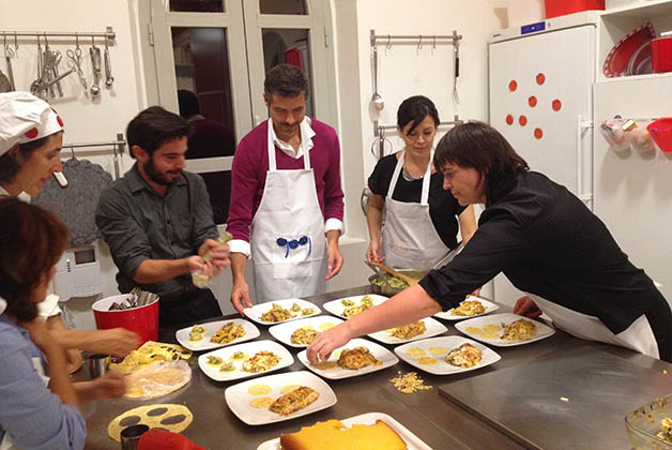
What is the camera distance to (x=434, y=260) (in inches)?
104

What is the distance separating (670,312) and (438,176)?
1124 mm

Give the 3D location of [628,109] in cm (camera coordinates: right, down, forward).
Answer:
(167, -66, 321)

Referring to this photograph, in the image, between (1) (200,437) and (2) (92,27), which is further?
(2) (92,27)

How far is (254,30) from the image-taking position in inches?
146

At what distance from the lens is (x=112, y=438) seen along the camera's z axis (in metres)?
1.36

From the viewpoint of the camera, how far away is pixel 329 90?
13.1 ft

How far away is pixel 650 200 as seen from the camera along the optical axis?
10.4 ft

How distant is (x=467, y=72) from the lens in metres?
4.21

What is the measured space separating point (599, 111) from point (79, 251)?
3153mm

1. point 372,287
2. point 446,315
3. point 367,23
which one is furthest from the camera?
point 367,23

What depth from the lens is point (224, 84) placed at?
146 inches

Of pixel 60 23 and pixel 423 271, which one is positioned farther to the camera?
pixel 60 23

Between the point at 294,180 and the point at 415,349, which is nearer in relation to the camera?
the point at 415,349

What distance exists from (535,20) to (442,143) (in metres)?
2.68

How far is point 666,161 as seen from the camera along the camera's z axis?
9.96ft

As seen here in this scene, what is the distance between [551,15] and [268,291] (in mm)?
2658

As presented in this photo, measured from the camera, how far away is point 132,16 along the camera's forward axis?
3326 mm

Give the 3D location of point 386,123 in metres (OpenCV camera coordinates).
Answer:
(0.36, -0.71, 3.94)

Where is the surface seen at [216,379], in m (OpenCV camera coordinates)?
(-0.35, 0.45, 1.64)

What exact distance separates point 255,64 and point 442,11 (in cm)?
143

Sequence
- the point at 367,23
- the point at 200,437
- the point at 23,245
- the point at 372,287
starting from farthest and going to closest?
the point at 367,23
the point at 372,287
the point at 200,437
the point at 23,245

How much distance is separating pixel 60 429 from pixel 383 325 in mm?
876
